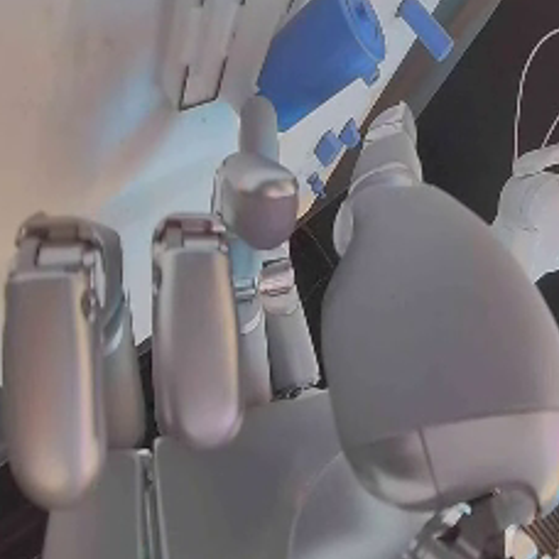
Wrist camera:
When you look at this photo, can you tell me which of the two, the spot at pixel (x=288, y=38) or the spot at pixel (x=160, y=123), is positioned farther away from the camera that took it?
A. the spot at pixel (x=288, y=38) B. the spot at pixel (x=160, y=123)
B
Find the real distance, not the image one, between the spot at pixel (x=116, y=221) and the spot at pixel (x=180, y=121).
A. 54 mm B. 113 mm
A
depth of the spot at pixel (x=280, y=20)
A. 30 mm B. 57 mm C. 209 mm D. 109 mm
D
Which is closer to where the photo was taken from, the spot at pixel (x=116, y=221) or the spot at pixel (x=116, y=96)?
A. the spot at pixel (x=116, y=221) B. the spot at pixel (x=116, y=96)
B
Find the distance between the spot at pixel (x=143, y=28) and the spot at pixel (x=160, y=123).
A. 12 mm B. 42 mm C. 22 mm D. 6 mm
B
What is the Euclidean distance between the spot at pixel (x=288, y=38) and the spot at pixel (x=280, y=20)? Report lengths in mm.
7 mm.
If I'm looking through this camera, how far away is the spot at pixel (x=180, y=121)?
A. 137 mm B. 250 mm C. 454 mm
A
